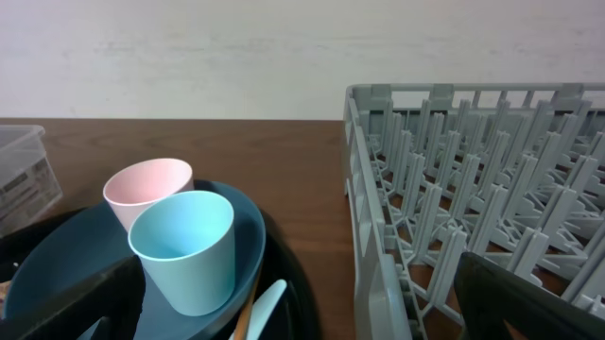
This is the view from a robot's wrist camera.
From the jaws, how far left or right is the cup at [158, 178] in mm? Digits only. Positive means right. -139
side-to-side offset of the dark blue plate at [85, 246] from fingertips
In mm, please. Digits only. Positive means right. -203
How far must I push the gripper forward so the fingertips line up with the cup at [158, 178] in mm? Digits only. 194
find the forward offset of the dark blue plate from the fingertips along the gripper's axis
In mm, please. Digits only. 157
